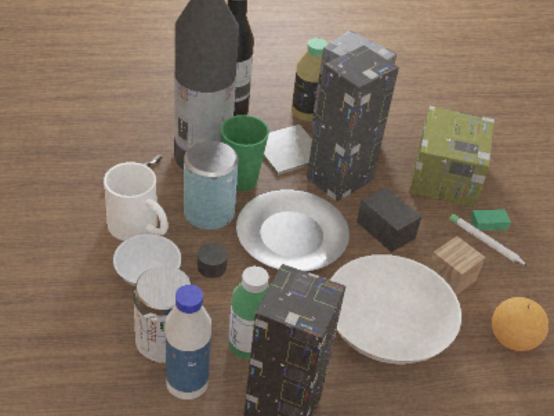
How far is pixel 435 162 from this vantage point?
4.078 feet

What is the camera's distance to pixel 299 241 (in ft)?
3.92

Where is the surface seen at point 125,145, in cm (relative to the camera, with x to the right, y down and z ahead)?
(-23.8, -9.8, 131.5)

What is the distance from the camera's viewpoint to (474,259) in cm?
113.9

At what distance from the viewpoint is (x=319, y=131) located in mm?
1222

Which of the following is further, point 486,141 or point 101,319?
point 486,141

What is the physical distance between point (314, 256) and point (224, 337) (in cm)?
18.5

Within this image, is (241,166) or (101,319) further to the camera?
(241,166)

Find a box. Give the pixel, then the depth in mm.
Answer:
(452, 156), 1235 mm

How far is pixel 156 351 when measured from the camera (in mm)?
1010

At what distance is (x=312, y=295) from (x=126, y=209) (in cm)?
37.5

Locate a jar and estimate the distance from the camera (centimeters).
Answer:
(155,308), 95.7 centimeters

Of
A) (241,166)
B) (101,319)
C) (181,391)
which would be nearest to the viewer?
(181,391)

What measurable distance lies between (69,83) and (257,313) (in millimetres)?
745

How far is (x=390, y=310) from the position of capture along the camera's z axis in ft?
3.68

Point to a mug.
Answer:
(137,209)

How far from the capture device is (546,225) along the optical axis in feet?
4.16

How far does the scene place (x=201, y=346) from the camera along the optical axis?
93.2 centimetres

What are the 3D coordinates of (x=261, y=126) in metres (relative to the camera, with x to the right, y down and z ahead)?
(-0.022, -0.119, 1.234)

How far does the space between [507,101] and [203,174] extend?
624mm

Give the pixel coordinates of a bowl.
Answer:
(397,308)
